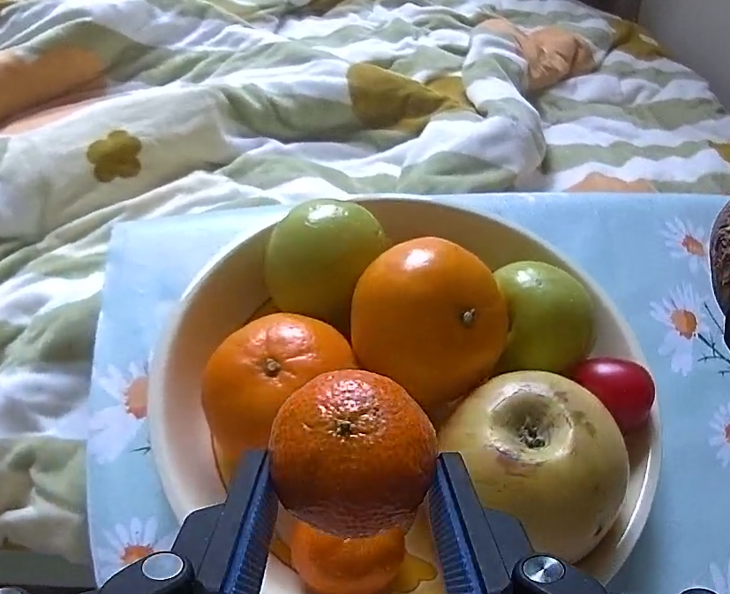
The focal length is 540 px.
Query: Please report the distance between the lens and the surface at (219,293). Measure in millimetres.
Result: Roughly 221 millimetres from the viewpoint.
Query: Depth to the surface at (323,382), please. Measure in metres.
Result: It's 0.117 metres away.
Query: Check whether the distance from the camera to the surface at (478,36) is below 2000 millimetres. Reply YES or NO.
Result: YES
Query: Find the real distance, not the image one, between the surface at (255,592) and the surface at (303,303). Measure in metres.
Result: About 0.132 metres.
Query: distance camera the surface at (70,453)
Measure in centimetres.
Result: Its depth is about 36.2 centimetres.
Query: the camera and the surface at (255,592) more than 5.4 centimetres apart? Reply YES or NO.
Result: YES
